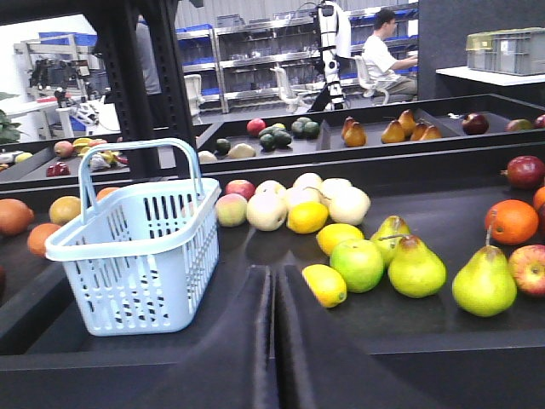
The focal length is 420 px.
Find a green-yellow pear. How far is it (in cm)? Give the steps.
Location: (483, 285)
Opposite edges: (454, 298), (508, 271)
Size in pixels = sqrt((508 - 454)^2 + (298 - 271)^2) = 60 px
Real size ≈ 7.4 cm
Depth = focal length * real size / size in pixels = 420 * 7.4 / 60 = 51.8 cm
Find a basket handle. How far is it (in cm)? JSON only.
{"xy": [186, 149], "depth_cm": 64.3}
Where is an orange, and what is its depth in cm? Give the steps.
Location: (515, 221)
Opposite edges: (511, 199), (511, 244)
Size in pixels = 244 - 199 = 45 px
Real size ≈ 7.4 cm
Depth = focal length * real size / size in pixels = 420 * 7.4 / 45 = 69.1 cm
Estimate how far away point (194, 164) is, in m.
0.645
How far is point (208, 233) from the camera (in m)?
0.693
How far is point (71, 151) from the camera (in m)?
1.910
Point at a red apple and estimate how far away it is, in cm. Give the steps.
Location: (526, 260)
Opposite edges: (526, 245), (526, 293)
Size in pixels = 293 - 245 = 48 px
Real size ≈ 6.3 cm
Depth = focal length * real size / size in pixels = 420 * 6.3 / 48 = 55.1 cm
